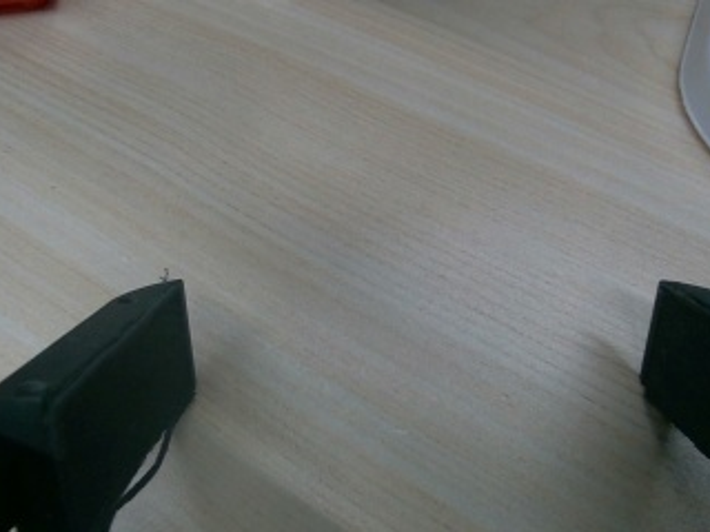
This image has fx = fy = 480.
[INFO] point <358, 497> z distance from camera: 8.7 cm
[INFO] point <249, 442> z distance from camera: 9.3 cm
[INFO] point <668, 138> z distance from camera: 12.3 cm
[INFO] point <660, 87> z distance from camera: 13.2 cm
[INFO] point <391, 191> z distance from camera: 11.8 cm
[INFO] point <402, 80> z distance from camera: 13.6 cm
